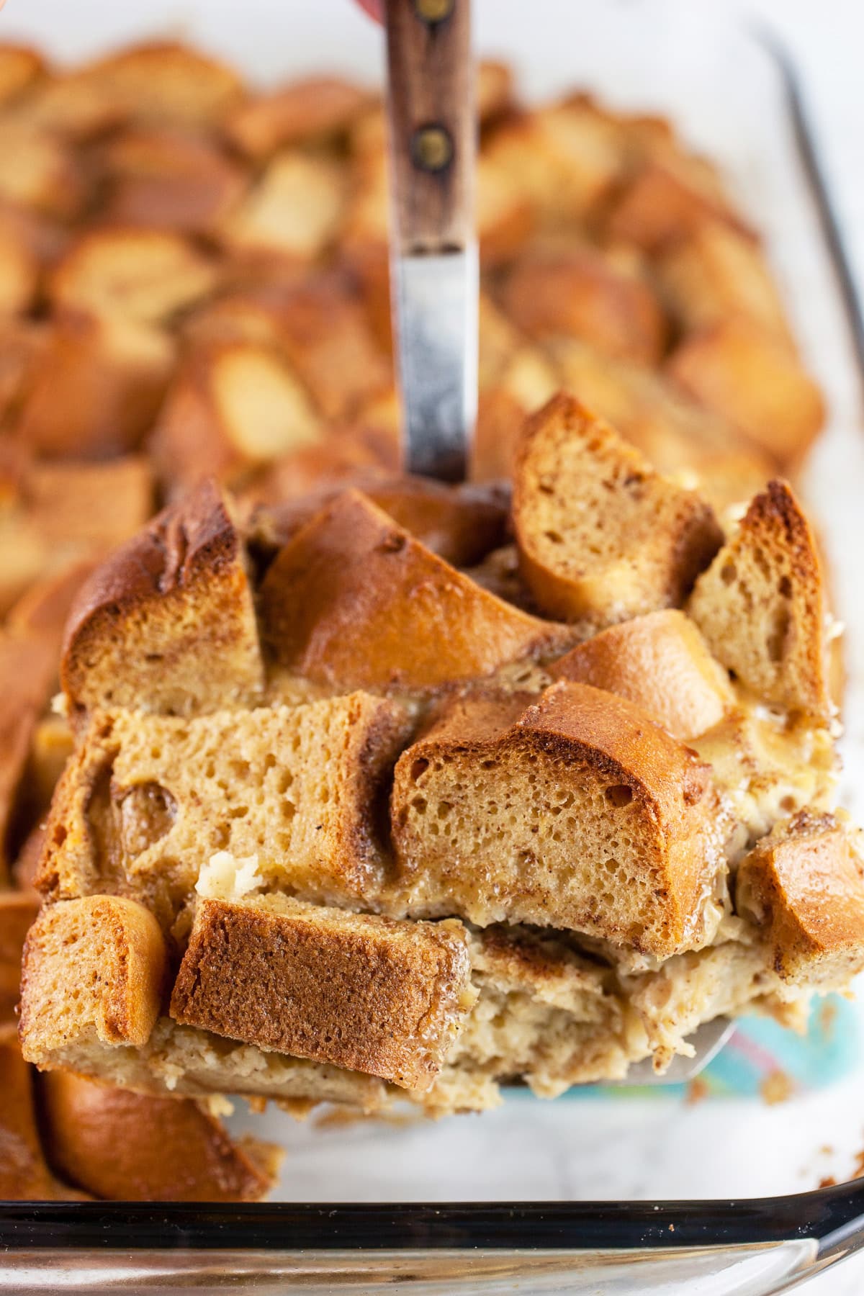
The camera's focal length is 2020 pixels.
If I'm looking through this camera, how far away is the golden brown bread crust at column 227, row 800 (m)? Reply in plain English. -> The golden brown bread crust at column 227, row 800 sits about 0.212 m away.
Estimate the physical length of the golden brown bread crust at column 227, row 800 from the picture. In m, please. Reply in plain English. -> 0.036 m, roughly.
